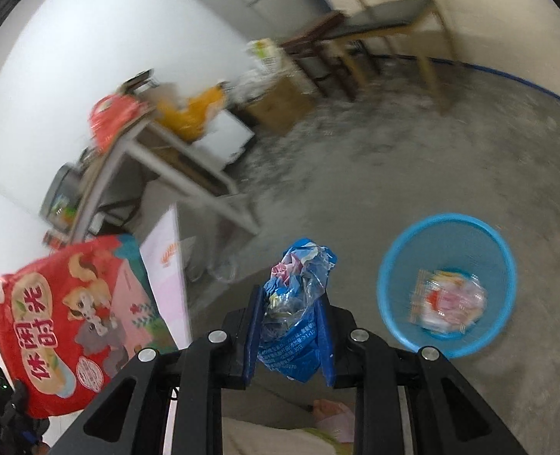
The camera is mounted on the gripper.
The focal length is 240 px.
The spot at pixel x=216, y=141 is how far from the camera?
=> 1.477 metres
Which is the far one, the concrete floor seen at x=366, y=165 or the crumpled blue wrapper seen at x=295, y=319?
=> the concrete floor
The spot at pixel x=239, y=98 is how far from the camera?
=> 1.337 metres
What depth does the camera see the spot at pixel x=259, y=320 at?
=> 0.093 metres
